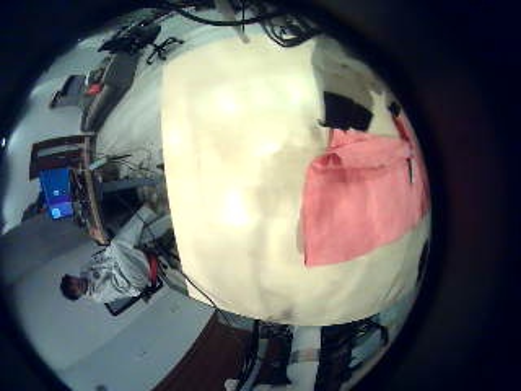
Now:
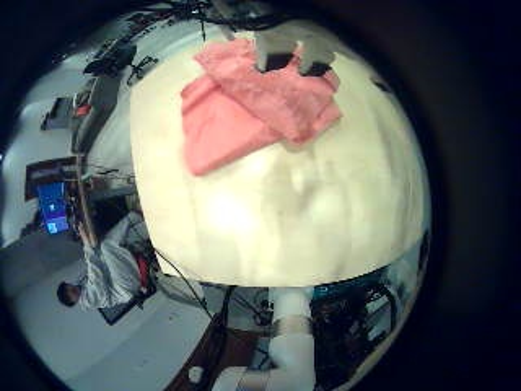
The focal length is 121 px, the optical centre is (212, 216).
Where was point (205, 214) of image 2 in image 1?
[264, 272]
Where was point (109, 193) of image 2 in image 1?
[121, 185]
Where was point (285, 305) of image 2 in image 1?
[303, 339]
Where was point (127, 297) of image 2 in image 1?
[135, 293]
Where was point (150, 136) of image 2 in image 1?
[198, 152]
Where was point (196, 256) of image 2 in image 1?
[237, 298]
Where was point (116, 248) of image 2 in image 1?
[129, 250]
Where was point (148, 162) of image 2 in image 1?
[193, 189]
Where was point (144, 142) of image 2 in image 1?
[186, 158]
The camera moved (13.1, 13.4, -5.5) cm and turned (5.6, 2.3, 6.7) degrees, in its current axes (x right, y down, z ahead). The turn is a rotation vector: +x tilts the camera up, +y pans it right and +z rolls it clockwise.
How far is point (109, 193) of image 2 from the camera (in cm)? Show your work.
Same point in image 1: (121, 185)
Lens distortion: too large to triangulate
Depth: about 84.2 cm
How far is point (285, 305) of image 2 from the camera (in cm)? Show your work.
Same point in image 1: (303, 339)
Lens distortion: too large to triangulate
Depth: about 21.0 cm
